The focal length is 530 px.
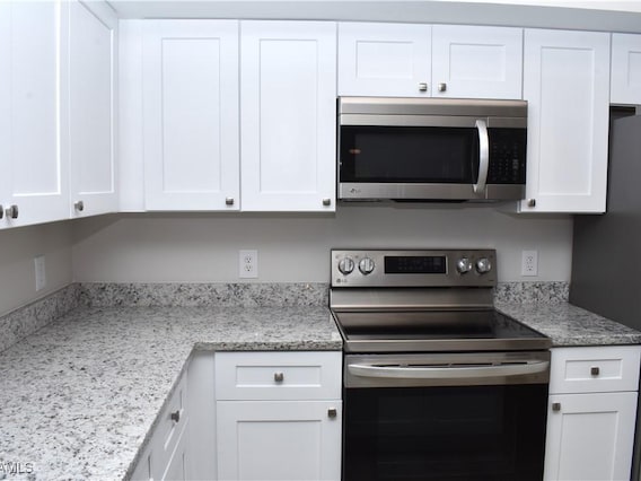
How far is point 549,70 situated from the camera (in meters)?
2.05

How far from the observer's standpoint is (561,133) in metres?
2.08

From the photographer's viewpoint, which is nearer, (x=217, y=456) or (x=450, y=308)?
(x=217, y=456)

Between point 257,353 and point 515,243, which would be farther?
point 515,243

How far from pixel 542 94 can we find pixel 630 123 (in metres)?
0.34

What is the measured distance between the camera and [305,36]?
6.45 ft

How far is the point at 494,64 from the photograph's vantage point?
6.66ft

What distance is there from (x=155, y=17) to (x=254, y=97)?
0.46 m

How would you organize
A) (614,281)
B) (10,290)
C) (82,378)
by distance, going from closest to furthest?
(82,378), (10,290), (614,281)

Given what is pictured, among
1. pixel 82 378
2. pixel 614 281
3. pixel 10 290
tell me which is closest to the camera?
pixel 82 378

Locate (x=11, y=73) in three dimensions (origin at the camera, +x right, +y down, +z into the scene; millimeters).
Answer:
(-680, -366, 1155)

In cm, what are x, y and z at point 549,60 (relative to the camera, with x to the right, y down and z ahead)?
(88, -70, 205)

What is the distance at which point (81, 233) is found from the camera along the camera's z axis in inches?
89.2

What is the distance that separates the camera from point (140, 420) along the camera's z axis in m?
1.15

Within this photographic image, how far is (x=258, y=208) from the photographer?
79.2 inches

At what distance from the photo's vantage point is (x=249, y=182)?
2.00 m

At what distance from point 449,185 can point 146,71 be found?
47.8 inches

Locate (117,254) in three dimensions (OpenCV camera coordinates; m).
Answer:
(-0.88, 0.06, 2.29)

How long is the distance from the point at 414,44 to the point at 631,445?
1.69 meters

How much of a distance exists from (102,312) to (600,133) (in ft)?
7.02

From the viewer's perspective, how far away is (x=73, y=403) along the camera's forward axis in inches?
48.9

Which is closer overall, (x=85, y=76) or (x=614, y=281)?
(x=85, y=76)

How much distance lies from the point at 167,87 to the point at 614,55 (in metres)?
1.73
